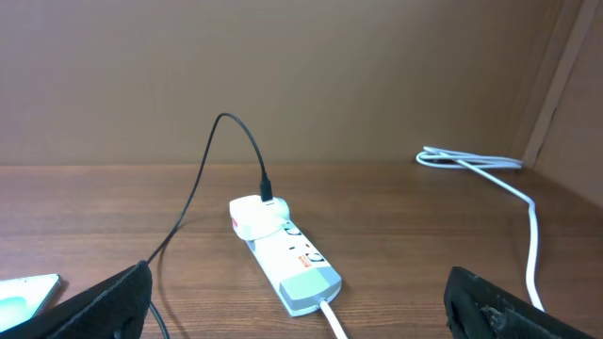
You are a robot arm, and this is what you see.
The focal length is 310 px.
### how far ahead along the gripper direction is the socket at [286, 256]
I need it in millimeters.
200

### Work out how far left or right the socket at [286, 256] is from the claw. I need it in millimeters. Positive means right.
-14

### Is the white adapter at [254, 217] less than 200 mm from the gripper's fingertips? Write 1 for yes and 0 for no.
0

